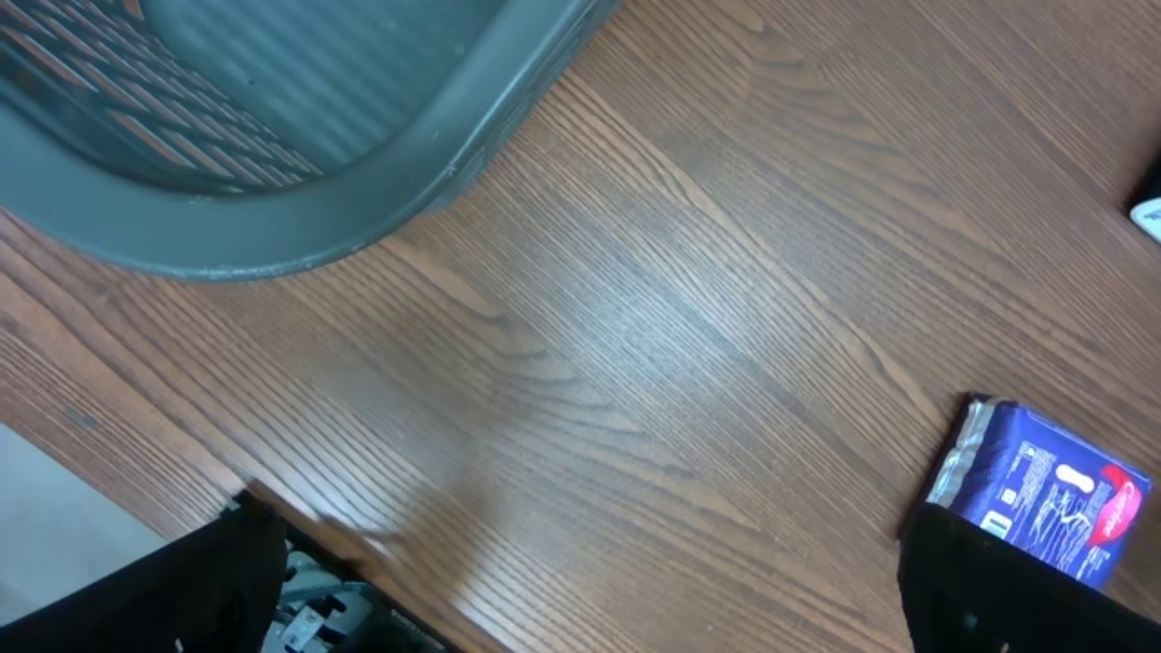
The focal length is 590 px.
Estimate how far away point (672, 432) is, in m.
0.431
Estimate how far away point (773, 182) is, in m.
0.430
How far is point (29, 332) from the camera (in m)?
0.383
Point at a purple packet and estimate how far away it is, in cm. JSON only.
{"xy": [1025, 479], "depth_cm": 43.0}
